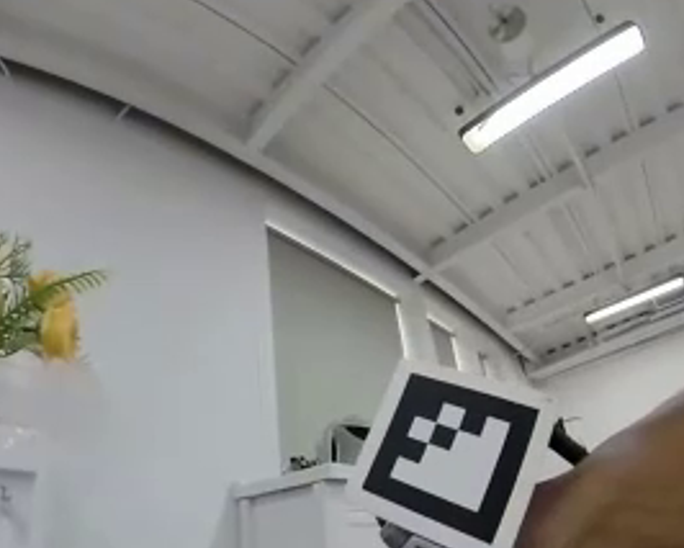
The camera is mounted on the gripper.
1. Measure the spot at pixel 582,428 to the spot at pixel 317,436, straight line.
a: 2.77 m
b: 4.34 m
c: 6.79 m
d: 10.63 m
b
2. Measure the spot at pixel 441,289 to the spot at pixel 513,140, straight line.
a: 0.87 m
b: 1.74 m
b
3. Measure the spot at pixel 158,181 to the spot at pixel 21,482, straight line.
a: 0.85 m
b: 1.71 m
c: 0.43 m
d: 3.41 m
b
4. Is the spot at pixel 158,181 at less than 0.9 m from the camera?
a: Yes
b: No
b
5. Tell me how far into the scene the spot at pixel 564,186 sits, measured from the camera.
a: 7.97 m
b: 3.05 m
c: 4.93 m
b
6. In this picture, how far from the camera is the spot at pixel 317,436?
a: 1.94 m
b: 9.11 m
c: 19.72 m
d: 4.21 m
a
